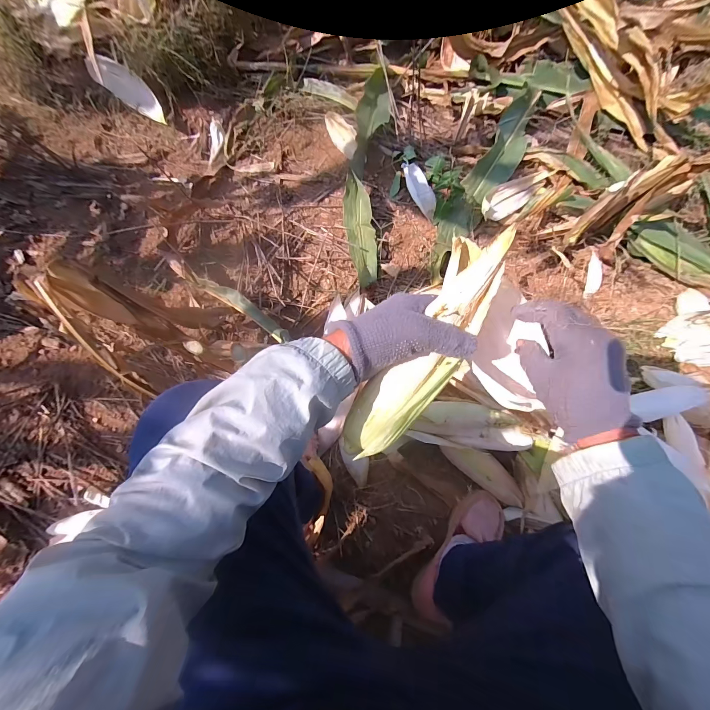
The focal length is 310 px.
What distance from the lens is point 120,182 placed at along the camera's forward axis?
2.745 feet

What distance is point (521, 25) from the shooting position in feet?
3.205

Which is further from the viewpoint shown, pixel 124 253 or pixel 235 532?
pixel 124 253

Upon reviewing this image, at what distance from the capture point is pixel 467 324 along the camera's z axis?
280 millimetres

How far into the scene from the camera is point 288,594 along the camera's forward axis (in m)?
0.297

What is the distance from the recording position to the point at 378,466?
0.653m

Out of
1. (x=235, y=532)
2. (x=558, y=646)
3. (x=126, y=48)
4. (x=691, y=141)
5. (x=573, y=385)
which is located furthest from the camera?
(x=691, y=141)

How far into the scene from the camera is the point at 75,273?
384 millimetres

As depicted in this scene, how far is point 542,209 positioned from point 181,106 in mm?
1003

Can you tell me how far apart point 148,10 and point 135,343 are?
2.695ft

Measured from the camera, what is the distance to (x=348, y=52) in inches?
37.26

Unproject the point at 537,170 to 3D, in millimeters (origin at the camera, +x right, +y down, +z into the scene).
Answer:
(497, -500, 850)

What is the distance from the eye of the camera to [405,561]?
0.587 meters

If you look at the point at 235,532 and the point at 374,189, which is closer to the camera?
the point at 235,532

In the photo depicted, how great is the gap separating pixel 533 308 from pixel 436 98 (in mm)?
1006

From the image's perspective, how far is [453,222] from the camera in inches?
33.54

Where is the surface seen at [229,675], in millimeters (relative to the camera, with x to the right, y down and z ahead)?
(-105, 266, 260)

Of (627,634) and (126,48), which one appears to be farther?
(126,48)

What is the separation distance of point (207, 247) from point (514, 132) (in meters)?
0.884

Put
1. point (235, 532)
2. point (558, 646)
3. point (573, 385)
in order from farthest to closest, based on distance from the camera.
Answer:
point (558, 646)
point (573, 385)
point (235, 532)

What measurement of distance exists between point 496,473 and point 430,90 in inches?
43.37

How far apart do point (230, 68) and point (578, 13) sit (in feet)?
3.105

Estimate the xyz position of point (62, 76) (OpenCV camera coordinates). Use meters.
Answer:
(-0.849, -0.807, 0.907)
